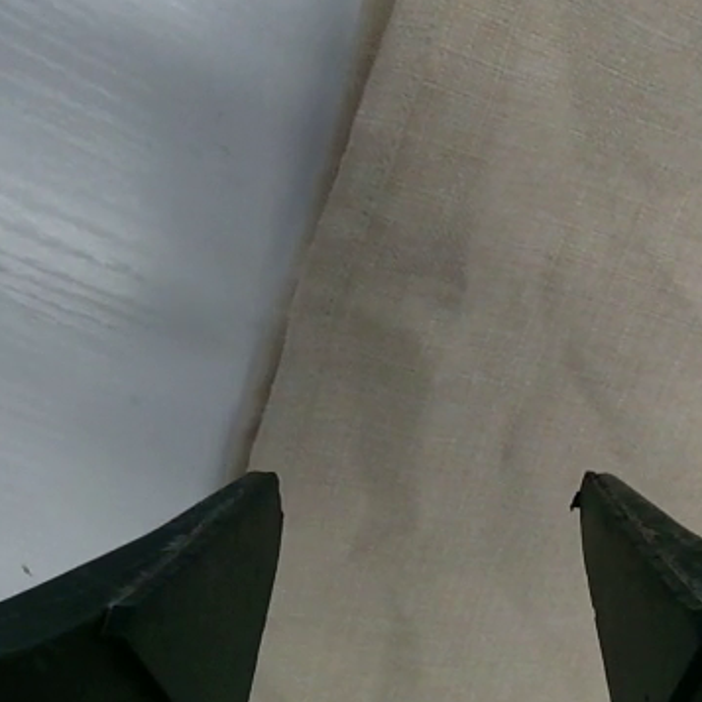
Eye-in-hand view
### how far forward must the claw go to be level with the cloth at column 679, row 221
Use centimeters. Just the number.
7.3

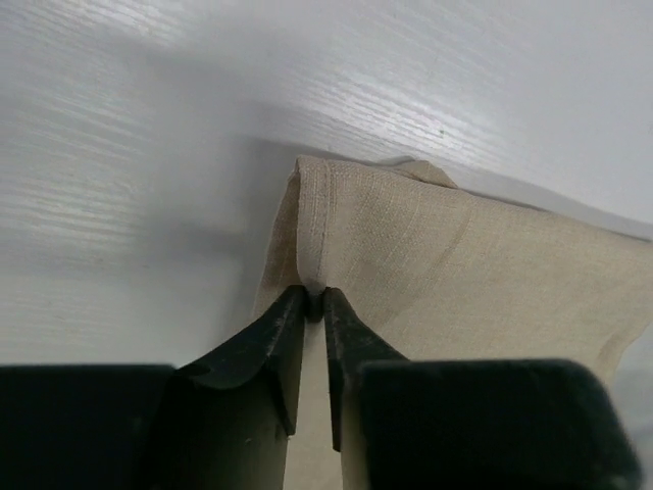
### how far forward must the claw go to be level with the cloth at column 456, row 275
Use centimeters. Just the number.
2.8

